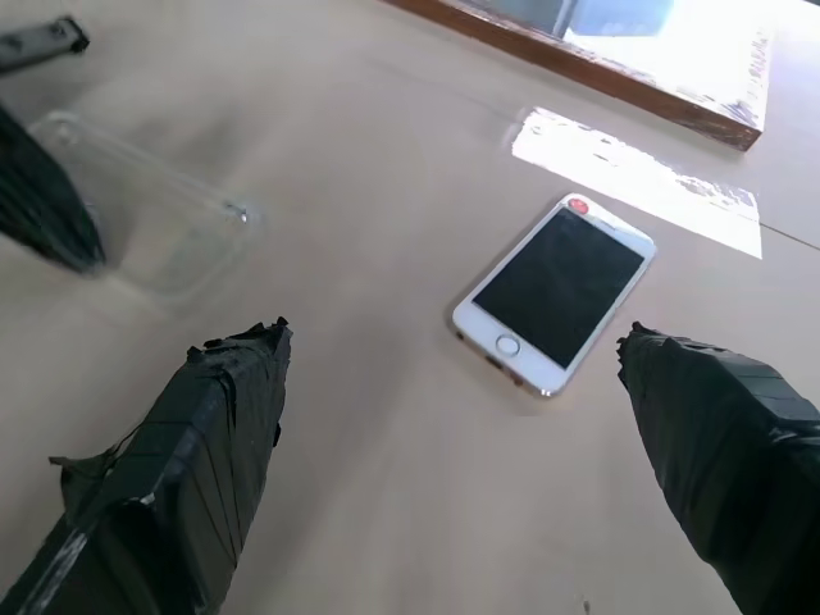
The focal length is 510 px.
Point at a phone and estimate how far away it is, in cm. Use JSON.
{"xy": [554, 290], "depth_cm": 22.4}
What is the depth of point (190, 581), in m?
0.06
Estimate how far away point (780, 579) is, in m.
0.06
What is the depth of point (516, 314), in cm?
21.3
